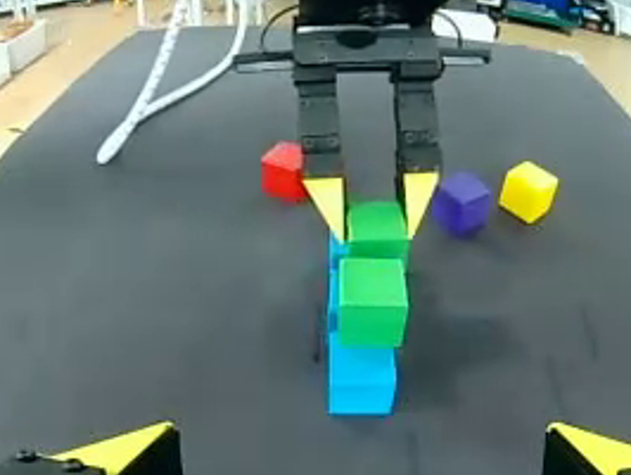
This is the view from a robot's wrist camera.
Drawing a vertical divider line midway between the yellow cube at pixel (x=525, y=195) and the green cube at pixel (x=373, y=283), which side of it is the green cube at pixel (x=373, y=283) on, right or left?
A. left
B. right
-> A
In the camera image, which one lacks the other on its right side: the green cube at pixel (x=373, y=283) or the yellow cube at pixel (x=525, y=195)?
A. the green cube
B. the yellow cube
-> B
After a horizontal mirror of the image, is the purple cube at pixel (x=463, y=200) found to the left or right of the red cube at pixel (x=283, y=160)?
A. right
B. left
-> B
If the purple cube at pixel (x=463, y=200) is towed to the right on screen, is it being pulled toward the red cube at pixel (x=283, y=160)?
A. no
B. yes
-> A
